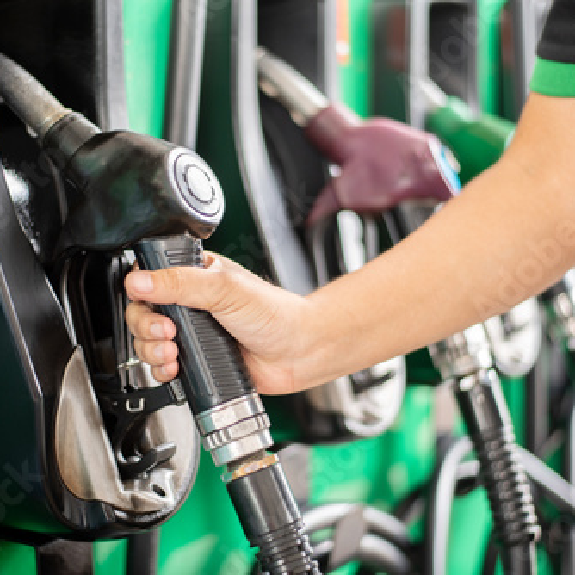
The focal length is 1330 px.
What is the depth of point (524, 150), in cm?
103.5
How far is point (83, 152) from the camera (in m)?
0.877
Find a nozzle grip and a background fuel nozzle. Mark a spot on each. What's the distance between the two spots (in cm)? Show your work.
Nozzle grip: at (197, 331), depth ≈ 86.7 cm
Background fuel nozzle: at (360, 148), depth ≈ 113.9 cm
Offset in the image plane ≈ 19.6 cm
Depth offset = 113.9 - 86.7 = 27.2 cm
Total distance = √(offset in the image plane² + depth offset²) = √(19.6² + 27.2²) = 33.5 cm
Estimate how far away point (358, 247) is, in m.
1.214
